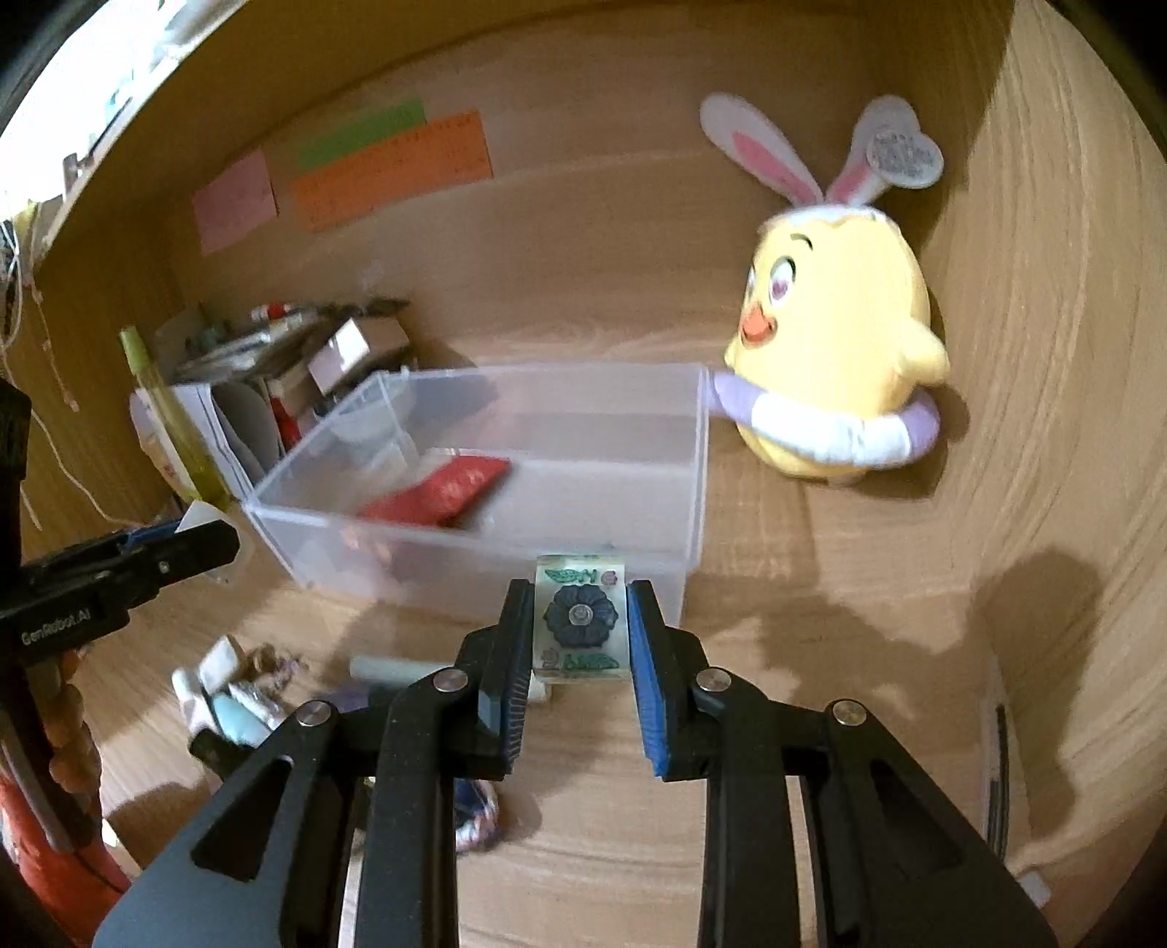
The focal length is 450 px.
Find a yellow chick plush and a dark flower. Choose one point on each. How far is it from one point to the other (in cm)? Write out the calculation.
Yellow chick plush: at (832, 343), depth ≈ 20.0 cm
Dark flower: at (581, 617), depth ≈ 12.0 cm
Offset in the image plane ≈ 17.3 cm
Depth offset = 20.0 − 12.0 = 8.0 cm
Distance = √(offset in the image plane² + depth offset²) = √(17.3² + 8.0²) = 19.1 cm
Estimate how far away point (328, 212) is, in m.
0.329
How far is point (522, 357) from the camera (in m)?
0.406
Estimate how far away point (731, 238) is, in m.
0.303
